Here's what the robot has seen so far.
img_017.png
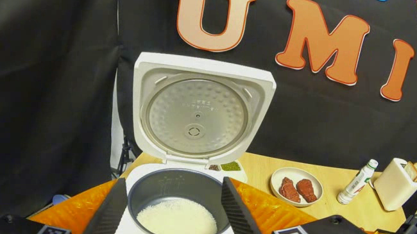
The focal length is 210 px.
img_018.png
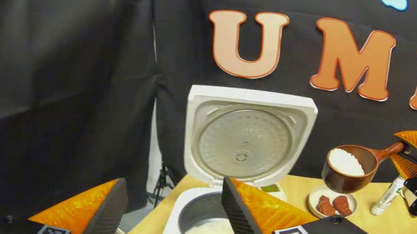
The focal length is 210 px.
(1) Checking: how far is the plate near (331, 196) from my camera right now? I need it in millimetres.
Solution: 616mm.
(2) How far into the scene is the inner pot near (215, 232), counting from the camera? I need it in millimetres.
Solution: 430mm.
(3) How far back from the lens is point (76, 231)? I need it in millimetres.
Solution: 69mm.
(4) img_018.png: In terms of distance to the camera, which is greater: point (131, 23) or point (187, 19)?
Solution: Point (187, 19).
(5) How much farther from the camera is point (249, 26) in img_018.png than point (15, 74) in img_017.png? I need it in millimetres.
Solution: 384mm.
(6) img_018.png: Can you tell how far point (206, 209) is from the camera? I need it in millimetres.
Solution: 443mm.
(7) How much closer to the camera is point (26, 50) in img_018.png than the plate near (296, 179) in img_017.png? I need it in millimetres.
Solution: 335mm.
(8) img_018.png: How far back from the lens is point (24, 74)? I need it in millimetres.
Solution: 356mm.
